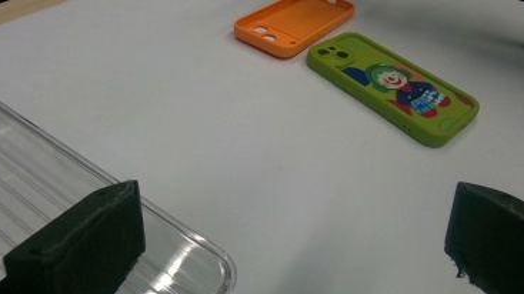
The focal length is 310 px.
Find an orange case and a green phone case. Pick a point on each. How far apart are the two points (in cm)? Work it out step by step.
Orange case: at (280, 29), depth ≈ 34.2 cm
Green phone case: at (426, 106), depth ≈ 25.8 cm
Offset across the image ≈ 15.7 cm
Depth offset = 34.2 − 25.8 = 8.4 cm
Distance = √(offset across the image² + depth offset²) = √(15.7² + 8.4²) = 17.8 cm
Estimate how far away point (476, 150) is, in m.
0.249
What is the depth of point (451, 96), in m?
0.266
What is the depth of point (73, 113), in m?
0.241
